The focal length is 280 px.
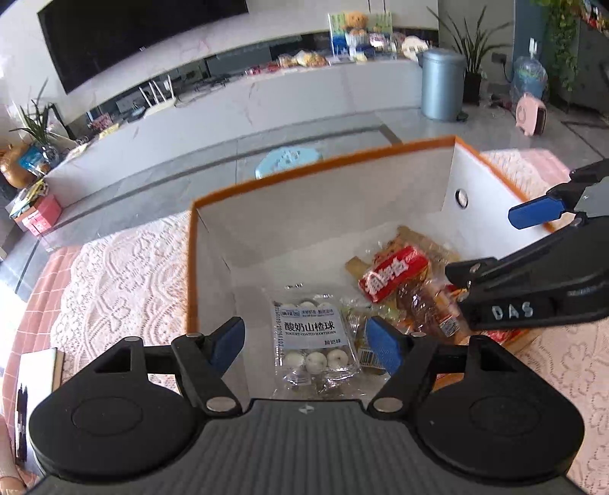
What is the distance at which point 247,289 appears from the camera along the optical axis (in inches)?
12.26

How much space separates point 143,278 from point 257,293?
182 mm

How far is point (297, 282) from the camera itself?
0.308 meters

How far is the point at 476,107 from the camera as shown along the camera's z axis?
1412 mm

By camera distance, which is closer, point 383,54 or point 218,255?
point 218,255

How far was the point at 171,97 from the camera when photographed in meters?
1.297

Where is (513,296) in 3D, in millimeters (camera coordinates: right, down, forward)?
(70, 14, 78)

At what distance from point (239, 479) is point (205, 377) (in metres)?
0.034

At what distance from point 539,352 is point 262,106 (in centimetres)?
149.8

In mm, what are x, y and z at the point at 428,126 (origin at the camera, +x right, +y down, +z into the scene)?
(626, -667, 1275)

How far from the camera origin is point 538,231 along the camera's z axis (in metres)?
0.184

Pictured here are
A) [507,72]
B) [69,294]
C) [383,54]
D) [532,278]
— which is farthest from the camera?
[507,72]

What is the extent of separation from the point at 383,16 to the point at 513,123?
1020 millimetres

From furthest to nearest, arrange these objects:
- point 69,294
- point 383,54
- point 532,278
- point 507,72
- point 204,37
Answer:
point 507,72, point 383,54, point 204,37, point 69,294, point 532,278

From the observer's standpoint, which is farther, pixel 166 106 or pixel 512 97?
pixel 512 97

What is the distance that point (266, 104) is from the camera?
132.4 cm

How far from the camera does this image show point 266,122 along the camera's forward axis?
55.30 inches

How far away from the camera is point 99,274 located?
1.210 feet

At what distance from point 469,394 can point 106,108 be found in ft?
6.708

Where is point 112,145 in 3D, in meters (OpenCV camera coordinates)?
(-1.111, -0.624, 1.246)

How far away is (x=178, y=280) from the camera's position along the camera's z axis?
33.7cm

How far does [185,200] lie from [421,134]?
1164 millimetres

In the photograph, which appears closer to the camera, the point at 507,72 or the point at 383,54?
the point at 383,54
